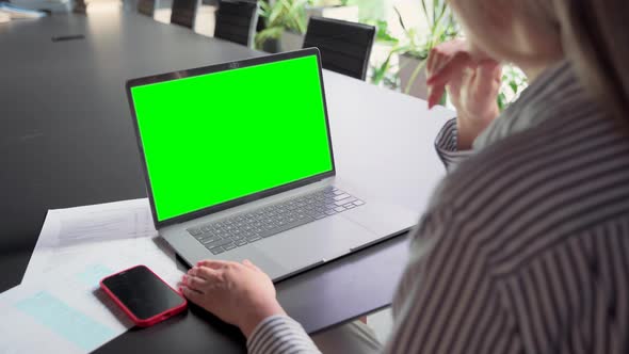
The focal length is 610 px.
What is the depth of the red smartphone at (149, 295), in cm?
92.2
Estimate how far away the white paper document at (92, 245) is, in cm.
108.7
